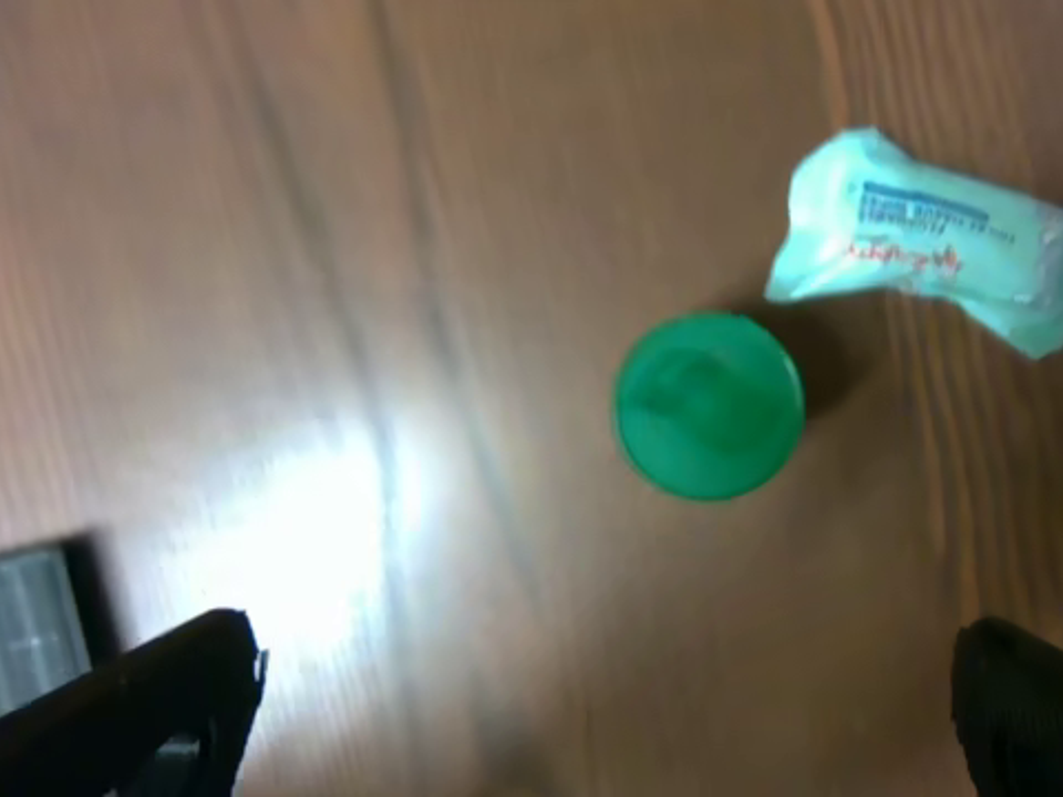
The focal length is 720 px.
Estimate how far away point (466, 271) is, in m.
0.327
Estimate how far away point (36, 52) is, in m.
0.333
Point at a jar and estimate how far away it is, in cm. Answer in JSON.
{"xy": [709, 406], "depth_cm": 24.3}
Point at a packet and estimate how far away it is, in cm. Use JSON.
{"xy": [931, 215], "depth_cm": 27.4}
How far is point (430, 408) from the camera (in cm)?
32.9
